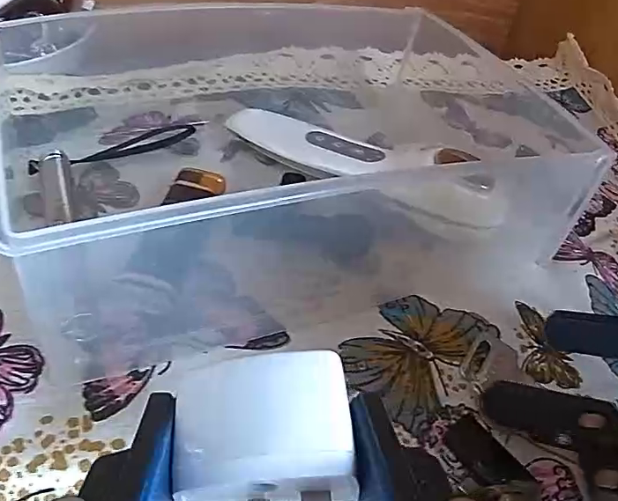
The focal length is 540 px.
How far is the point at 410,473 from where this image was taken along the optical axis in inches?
3.44

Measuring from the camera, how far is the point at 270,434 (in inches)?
3.76

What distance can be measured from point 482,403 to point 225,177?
161mm

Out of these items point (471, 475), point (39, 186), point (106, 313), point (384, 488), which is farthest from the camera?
point (39, 186)

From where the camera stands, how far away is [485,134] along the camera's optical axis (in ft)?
0.996

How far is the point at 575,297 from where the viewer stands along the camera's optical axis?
258 mm

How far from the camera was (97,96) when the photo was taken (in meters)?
0.287

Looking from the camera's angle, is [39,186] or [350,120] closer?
[39,186]

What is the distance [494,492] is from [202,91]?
10.80 inches

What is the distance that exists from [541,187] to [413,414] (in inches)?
4.29

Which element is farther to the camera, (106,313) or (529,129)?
(529,129)

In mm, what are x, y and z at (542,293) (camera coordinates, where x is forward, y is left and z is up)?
(253, -118, -21)

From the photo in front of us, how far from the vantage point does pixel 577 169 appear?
0.218m

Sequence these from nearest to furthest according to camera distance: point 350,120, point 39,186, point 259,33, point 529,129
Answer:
point 39,186 < point 529,129 < point 259,33 < point 350,120

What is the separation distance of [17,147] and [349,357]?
20.0cm

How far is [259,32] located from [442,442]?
0.239 m

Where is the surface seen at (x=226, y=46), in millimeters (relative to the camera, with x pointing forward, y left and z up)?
(302, 48, 122)

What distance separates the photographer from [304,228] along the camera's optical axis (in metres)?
0.161

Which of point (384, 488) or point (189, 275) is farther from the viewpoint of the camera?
point (189, 275)

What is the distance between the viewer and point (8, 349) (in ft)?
0.549

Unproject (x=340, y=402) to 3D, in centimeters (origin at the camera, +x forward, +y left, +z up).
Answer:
(10.2, -0.6, -3.0)

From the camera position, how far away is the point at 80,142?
0.264 metres

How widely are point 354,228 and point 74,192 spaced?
0.137m
